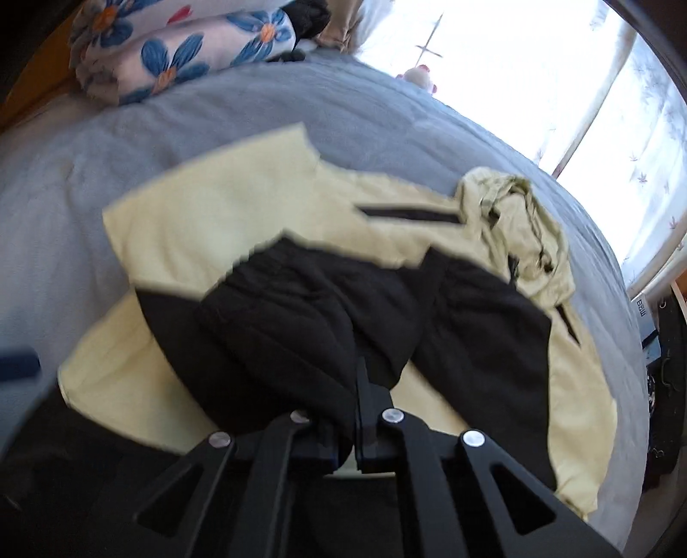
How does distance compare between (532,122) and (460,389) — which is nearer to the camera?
(460,389)

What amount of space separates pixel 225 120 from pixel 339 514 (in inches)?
18.17

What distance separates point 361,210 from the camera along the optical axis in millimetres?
256

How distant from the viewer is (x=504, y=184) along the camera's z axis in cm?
38.3

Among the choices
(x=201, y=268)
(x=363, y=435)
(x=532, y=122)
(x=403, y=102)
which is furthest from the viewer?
(x=532, y=122)

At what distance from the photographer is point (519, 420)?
0.177 meters

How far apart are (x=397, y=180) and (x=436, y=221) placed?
79 mm

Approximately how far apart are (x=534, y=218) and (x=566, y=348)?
26.5 cm

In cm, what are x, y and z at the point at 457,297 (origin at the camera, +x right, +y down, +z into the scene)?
(10.3, 0.2, 22.3)

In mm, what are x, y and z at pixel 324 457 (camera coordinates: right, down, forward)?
(-6, 47, 66)

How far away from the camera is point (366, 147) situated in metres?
0.349

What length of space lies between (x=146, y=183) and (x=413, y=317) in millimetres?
287

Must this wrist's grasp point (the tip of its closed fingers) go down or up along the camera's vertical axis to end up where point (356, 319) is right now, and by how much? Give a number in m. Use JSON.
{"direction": "up", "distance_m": 0.022}

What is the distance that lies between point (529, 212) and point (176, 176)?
53.4 centimetres

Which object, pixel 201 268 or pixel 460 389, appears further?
pixel 460 389

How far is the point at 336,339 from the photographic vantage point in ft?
0.351

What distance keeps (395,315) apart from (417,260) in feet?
0.286

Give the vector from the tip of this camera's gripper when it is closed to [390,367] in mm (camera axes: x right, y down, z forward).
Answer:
(28, 8, 28)

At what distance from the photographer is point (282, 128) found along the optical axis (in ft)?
1.044

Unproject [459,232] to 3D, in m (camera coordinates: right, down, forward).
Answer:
(0.133, -0.073, 0.277)

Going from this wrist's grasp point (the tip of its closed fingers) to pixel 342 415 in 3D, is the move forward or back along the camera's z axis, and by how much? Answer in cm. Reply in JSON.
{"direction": "back", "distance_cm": 4.9}

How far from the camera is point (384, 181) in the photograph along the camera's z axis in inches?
11.72

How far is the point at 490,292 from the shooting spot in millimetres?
236

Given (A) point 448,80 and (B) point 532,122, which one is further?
(A) point 448,80

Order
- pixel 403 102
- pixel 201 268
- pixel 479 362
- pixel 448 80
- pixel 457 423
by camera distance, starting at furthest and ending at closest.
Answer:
1. pixel 448 80
2. pixel 403 102
3. pixel 479 362
4. pixel 457 423
5. pixel 201 268

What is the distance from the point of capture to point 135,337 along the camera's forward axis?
4.85 inches

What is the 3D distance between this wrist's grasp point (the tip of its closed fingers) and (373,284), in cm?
6.9
